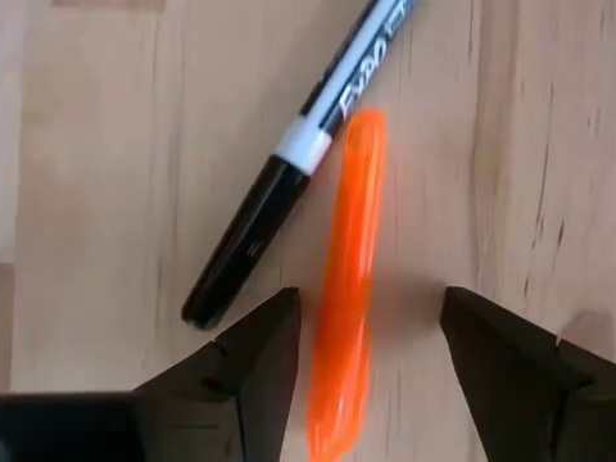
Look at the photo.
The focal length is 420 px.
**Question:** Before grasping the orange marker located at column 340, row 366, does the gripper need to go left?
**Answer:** Yep

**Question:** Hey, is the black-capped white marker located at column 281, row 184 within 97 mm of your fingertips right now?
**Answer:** Yep

